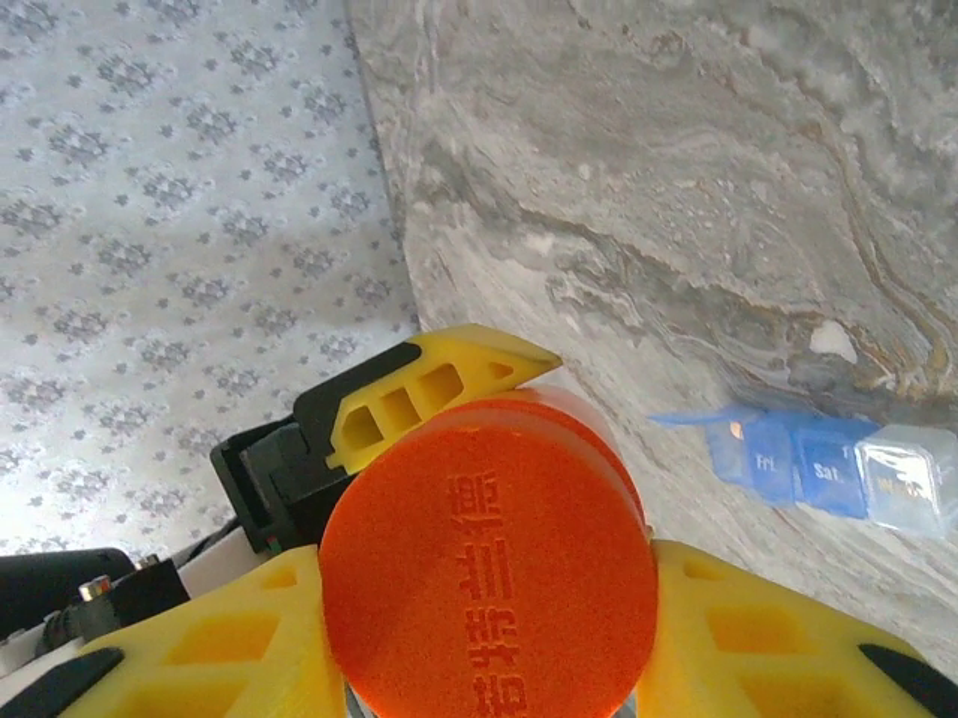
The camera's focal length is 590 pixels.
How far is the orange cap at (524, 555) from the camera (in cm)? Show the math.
True size ≈ 4.6 cm
Opposite edges: (319, 555), (651, 555)
Size in the image = 651 − 319 = 332 px
Depth = focal length × true size / size in the image = 590 × 4.6 / 332 = 8.2 cm
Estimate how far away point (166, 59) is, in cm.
60.5
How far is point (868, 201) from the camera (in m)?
0.227
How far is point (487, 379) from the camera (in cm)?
15.1
